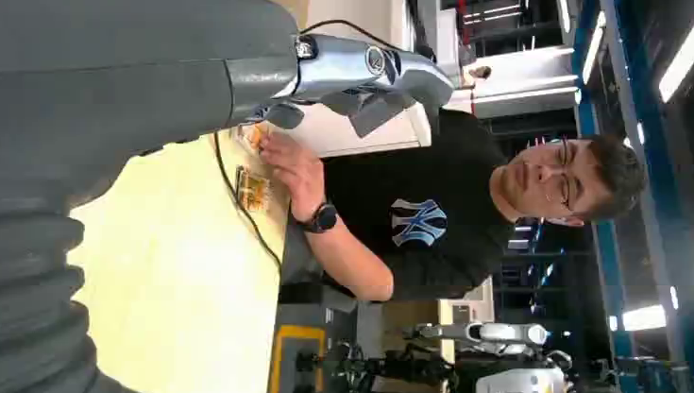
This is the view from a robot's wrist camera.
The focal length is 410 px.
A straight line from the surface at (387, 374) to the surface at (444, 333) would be twenty-one centimetres long.
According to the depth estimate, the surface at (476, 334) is one hundred twelve centimetres from the camera.
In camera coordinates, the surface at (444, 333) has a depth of one hundred fourteen centimetres.
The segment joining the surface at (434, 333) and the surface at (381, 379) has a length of twenty-two centimetres.
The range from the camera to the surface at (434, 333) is one hundred fifteen centimetres.
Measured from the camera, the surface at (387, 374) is one hundred eighteen centimetres away.
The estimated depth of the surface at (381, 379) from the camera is one hundred nineteen centimetres.
